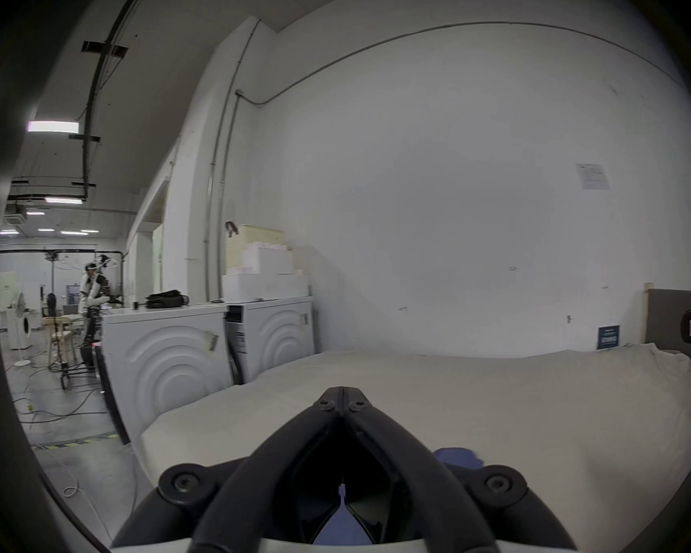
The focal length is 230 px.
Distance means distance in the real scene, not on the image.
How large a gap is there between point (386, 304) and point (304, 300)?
1.706 ft

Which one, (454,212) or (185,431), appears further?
(454,212)

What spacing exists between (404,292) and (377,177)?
76.3 centimetres

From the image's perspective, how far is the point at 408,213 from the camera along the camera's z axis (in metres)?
1.305

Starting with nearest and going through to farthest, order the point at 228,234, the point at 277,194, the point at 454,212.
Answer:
the point at 454,212, the point at 228,234, the point at 277,194

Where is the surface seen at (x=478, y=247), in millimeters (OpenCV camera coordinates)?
(716, -167, 1096)

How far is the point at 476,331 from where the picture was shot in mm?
1080

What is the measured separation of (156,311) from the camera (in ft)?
2.174

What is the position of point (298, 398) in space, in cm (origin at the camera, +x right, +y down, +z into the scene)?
(-16.6, 42.8, 71.3)

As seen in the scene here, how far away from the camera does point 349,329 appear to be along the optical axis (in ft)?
4.901

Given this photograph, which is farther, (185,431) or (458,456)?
(185,431)

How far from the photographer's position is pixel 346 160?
153.0 cm

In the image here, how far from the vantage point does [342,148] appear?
155.5cm

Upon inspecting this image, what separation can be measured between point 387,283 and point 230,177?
1.786 metres

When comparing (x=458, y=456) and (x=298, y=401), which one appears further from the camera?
(x=298, y=401)

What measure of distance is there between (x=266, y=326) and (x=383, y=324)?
2.291ft

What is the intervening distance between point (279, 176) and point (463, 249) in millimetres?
1648

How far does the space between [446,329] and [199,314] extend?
1.239 m

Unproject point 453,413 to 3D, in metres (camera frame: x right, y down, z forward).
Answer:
(0.318, 0.395, 0.536)

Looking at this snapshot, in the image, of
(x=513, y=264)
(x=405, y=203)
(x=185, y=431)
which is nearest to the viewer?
(x=185, y=431)

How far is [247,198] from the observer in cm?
208.5

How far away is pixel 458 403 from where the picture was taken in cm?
58.4

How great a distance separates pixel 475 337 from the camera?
1078mm
